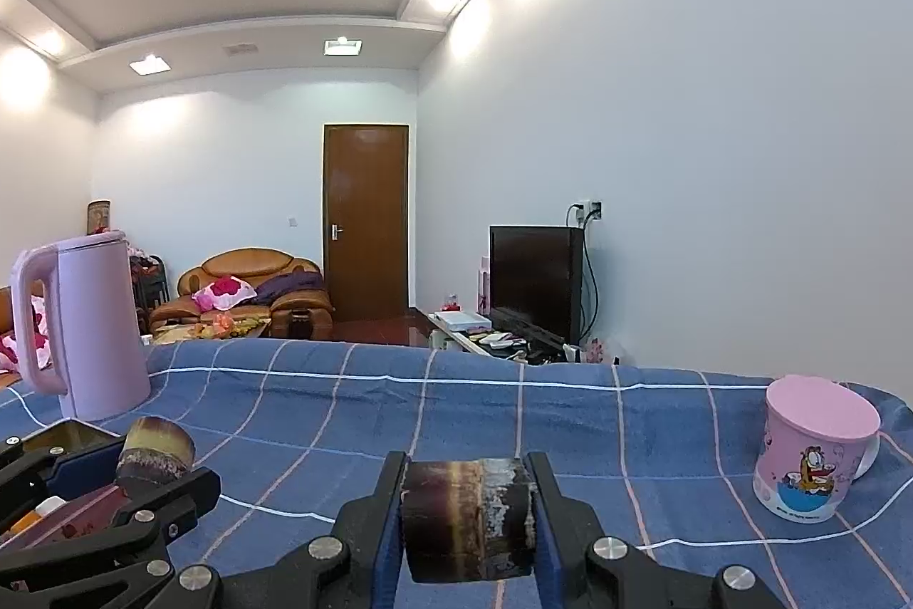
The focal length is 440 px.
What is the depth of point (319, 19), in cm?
268.7
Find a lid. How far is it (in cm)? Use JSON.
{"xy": [823, 408], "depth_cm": 23.6}
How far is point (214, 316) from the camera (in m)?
2.658
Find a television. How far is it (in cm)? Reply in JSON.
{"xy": [536, 281], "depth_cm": 180.0}
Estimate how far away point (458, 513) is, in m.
0.095
